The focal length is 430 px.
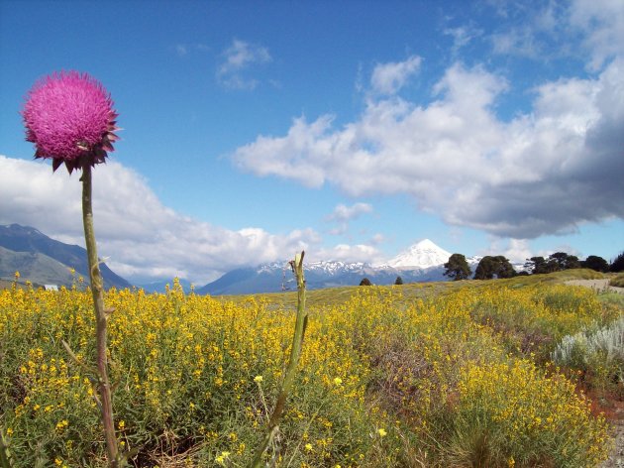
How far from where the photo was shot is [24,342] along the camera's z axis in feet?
14.8

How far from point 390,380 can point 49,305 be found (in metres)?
4.57

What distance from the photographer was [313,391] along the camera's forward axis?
4.62 m

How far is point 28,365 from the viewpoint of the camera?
414cm

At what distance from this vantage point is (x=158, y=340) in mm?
4684

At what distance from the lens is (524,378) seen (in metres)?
5.48

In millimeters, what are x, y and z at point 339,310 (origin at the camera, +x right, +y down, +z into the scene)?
(542, 1528, 8586)

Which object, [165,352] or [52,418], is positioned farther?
[165,352]

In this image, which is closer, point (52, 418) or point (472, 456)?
point (52, 418)

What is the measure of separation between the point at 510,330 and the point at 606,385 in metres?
2.66

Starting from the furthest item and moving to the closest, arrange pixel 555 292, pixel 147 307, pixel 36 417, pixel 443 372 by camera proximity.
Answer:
pixel 555 292 → pixel 443 372 → pixel 147 307 → pixel 36 417

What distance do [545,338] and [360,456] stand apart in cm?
728

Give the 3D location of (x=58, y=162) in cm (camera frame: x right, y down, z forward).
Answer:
(-62, -18, 105)

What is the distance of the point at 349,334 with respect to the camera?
23.5 ft

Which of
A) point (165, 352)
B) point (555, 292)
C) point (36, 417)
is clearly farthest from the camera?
point (555, 292)

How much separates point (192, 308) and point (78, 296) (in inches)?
54.4

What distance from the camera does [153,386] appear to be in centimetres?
399

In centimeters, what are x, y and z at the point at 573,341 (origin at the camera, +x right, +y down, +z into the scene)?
(504, 207, 830)

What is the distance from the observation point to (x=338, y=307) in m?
9.28

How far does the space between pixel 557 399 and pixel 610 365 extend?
129 inches

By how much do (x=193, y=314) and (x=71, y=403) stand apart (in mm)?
1694

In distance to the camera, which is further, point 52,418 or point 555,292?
point 555,292

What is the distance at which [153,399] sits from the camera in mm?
3818
